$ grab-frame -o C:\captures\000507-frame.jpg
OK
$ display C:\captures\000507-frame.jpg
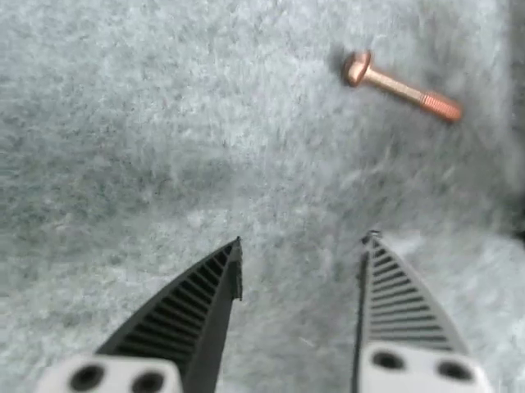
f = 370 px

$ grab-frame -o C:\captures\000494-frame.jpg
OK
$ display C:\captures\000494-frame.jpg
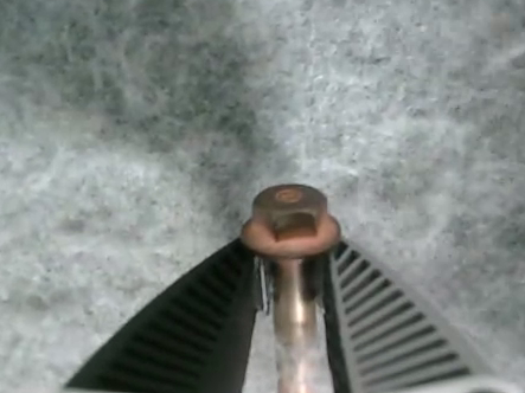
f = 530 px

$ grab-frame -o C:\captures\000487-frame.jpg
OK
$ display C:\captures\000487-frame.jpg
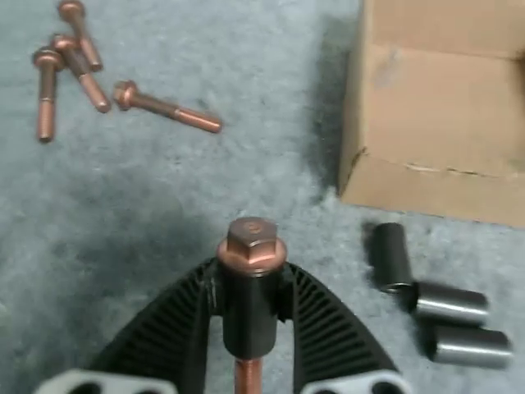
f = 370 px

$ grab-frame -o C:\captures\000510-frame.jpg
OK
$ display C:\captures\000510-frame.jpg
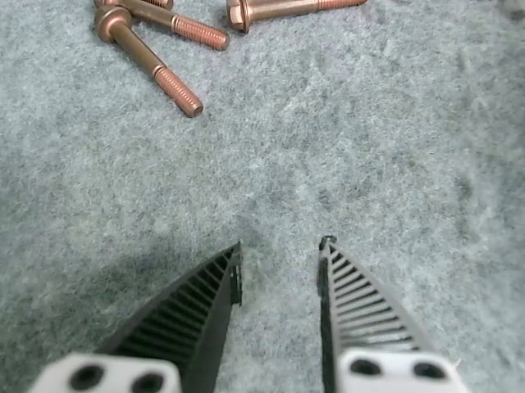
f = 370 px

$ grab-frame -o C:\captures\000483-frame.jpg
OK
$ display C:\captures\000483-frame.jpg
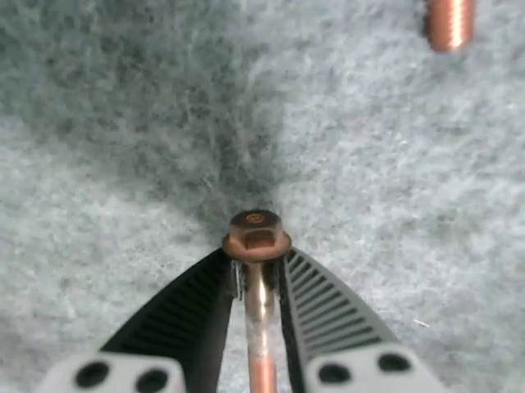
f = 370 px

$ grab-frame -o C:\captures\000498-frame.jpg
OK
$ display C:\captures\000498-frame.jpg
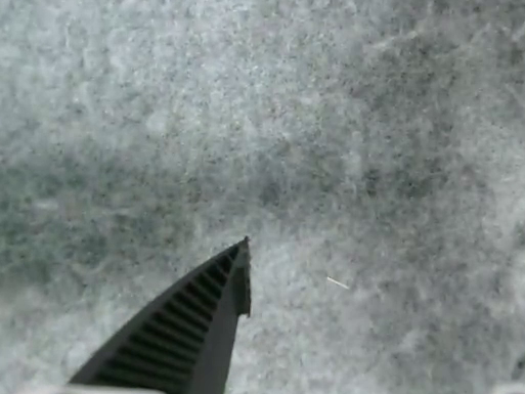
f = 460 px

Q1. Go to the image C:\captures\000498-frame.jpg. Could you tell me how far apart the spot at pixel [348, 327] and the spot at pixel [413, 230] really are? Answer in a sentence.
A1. The spot at pixel [413, 230] lies at a distance from the spot at pixel [348, 327] of about 4.1 cm.

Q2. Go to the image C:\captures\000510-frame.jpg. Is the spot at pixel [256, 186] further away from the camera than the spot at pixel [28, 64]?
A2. No.

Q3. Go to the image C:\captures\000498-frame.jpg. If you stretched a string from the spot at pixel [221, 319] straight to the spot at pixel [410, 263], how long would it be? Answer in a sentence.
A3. The estimated distance from the spot at pixel [410, 263] to the spot at pixel [221, 319] is 8.2 cm.

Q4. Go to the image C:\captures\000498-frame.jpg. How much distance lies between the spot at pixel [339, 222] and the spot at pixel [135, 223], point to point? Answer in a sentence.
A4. The actual distance between the spot at pixel [339, 222] and the spot at pixel [135, 223] is close to 6.7 cm.

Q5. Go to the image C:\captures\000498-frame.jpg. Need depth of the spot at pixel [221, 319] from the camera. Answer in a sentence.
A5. The spot at pixel [221, 319] lies at roughly 10.6 cm from the camera.

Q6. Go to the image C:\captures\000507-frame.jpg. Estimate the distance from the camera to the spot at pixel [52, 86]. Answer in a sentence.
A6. From where the picture was taken, the spot at pixel [52, 86] is about 17.0 cm away.

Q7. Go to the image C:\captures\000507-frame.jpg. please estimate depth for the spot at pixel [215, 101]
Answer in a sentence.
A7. The spot at pixel [215, 101] is at a depth of 18.7 cm.

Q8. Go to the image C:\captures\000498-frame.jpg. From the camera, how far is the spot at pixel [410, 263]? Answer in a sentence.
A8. The distance from the camera to the spot at pixel [410, 263] is 16.1 cm.

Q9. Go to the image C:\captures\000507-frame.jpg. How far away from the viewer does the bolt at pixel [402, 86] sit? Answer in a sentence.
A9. Measured from the camera, the bolt at pixel [402, 86] is 20.5 cm away.

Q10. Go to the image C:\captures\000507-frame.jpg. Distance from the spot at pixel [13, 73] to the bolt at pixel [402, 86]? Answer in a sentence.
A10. As the crow flies, the bolt at pixel [402, 86] to the spot at pixel [13, 73] is 19.3 cm.

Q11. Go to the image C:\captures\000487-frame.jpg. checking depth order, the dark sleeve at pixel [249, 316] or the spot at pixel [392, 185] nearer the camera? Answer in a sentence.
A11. In the comparison between the dark sleeve at pixel [249, 316] and the spot at pixel [392, 185], the closer to the camera is the dark sleeve at pixel [249, 316].

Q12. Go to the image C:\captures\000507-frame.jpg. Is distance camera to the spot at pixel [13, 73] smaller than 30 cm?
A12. Yes.

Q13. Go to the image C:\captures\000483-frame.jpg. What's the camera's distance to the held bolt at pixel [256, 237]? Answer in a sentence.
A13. The held bolt at pixel [256, 237] has a depth from the camera of 11.1 cm.

